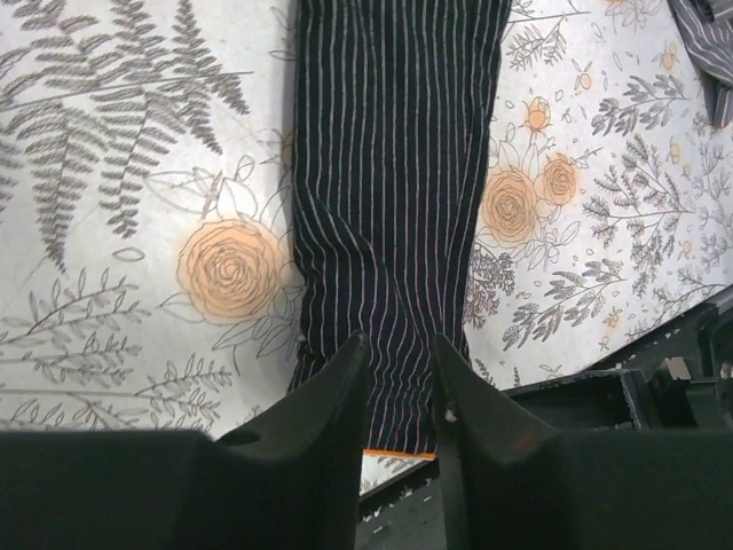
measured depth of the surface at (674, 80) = 323 mm
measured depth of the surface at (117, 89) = 177 mm
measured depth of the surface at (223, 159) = 193 mm
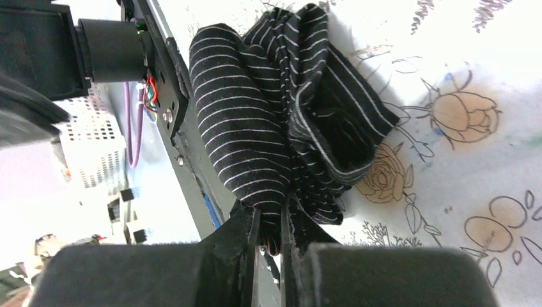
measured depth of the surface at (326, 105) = 116 mm
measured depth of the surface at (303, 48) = 123 mm
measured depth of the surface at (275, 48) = 132 mm
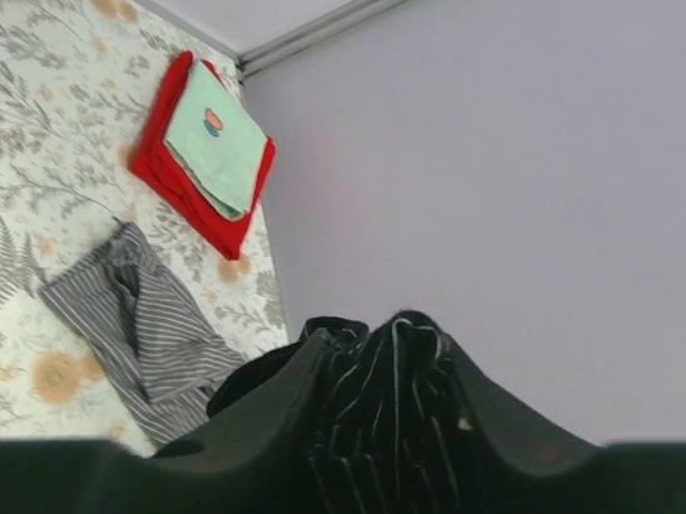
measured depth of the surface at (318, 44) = 918 mm
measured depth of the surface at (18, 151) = 528 mm
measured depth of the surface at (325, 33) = 902 mm
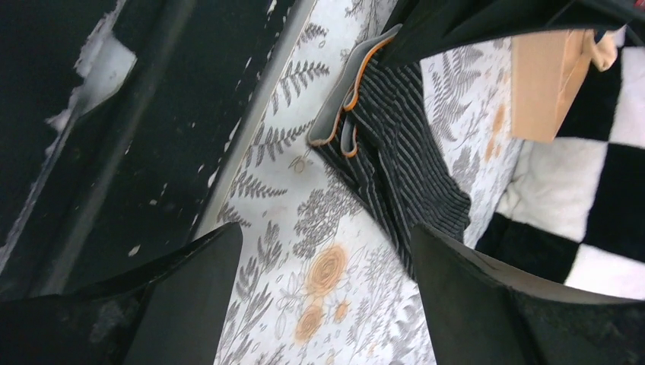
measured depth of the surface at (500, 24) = 166 mm
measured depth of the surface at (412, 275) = 350 mm
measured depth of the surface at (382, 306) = 331 mm
